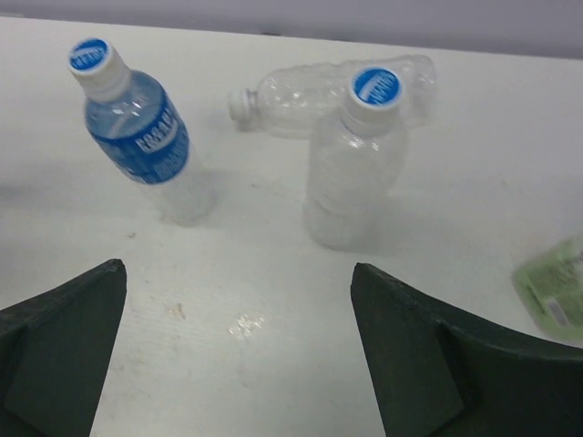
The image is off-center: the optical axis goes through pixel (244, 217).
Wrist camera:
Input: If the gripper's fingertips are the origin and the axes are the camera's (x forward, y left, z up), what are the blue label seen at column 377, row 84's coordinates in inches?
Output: (2.3, -2.9, 3.5)
